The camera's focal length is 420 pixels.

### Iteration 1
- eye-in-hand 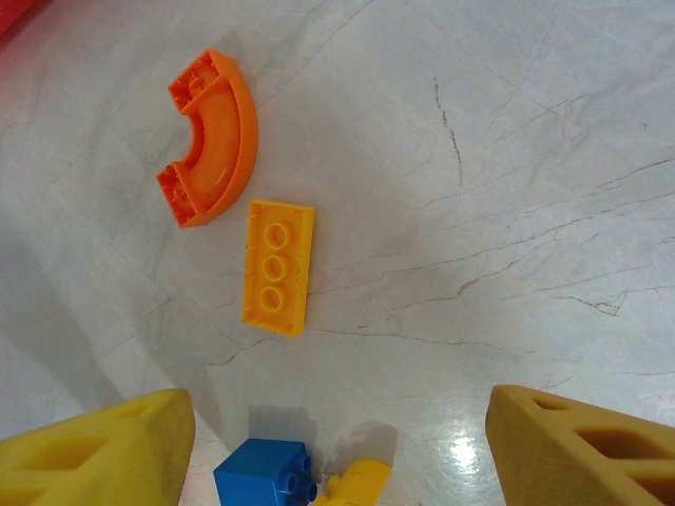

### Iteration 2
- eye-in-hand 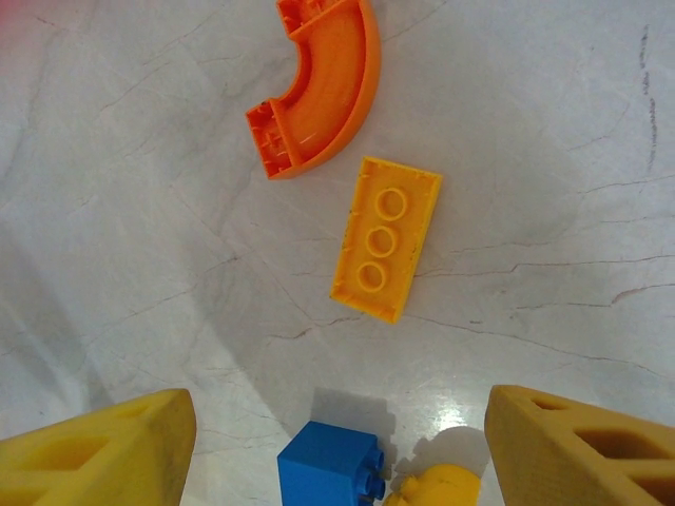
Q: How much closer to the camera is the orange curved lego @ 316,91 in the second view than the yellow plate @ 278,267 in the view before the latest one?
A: 3.5 cm
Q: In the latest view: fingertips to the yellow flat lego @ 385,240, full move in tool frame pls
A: 2.0 cm right, then 0.1 cm up, then 9.1 cm forward
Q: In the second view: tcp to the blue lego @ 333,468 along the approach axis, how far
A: 5.4 cm
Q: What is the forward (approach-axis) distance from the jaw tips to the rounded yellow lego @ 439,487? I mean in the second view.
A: 4.6 cm
